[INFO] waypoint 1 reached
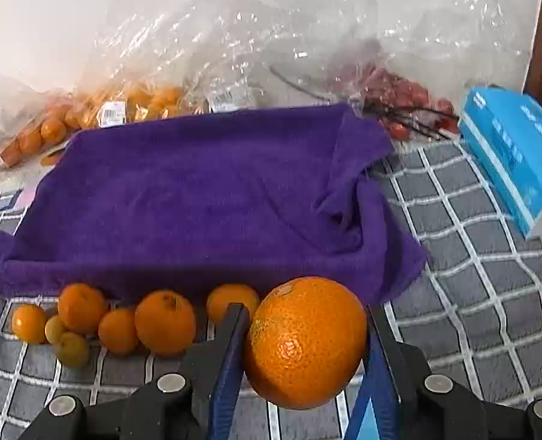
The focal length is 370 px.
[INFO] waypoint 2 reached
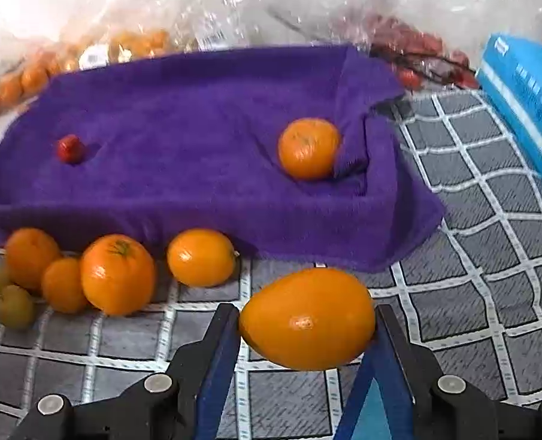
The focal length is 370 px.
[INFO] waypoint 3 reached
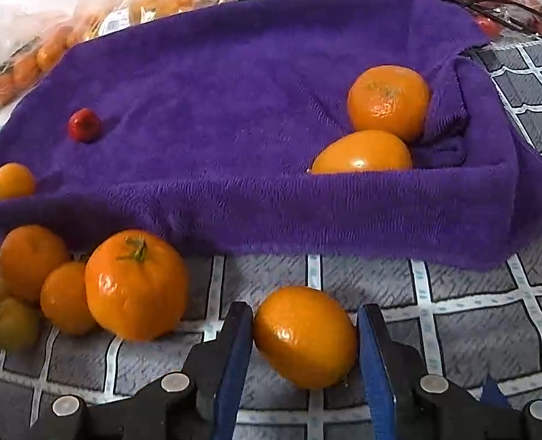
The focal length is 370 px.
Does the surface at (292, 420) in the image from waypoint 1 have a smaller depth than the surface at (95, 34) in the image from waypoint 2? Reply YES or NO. YES
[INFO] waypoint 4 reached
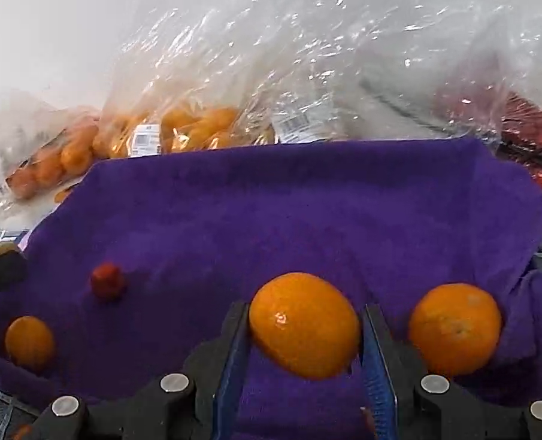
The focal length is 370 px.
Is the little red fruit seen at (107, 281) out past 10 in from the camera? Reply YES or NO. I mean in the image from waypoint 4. NO
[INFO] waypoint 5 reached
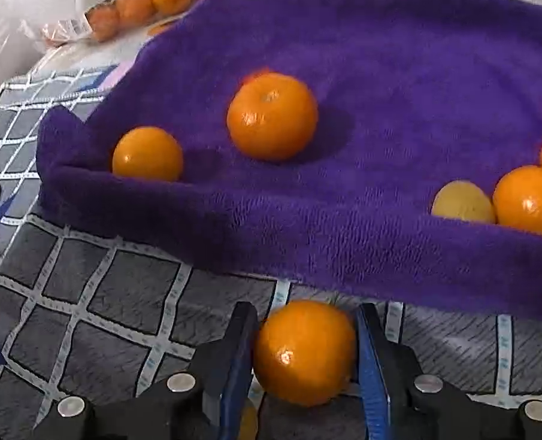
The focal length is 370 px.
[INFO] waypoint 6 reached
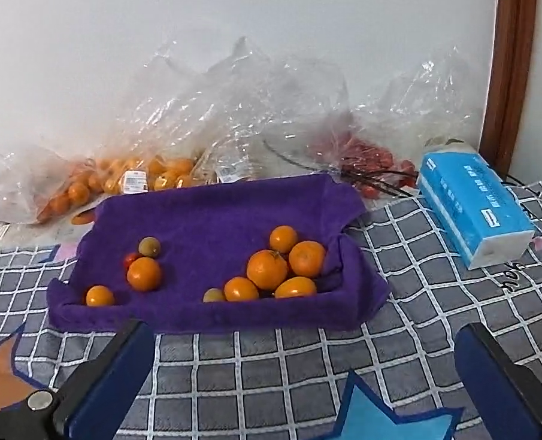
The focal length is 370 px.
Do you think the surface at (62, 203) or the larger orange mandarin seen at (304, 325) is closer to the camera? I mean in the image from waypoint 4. The larger orange mandarin seen at (304, 325)
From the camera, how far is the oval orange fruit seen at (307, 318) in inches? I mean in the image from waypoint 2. 3.7 in
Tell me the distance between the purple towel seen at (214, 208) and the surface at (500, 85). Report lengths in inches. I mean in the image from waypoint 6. 21.3 in
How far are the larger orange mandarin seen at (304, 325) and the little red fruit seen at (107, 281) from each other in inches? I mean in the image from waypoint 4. 6.5 in
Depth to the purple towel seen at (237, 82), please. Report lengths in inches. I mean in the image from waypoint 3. 9.5 in
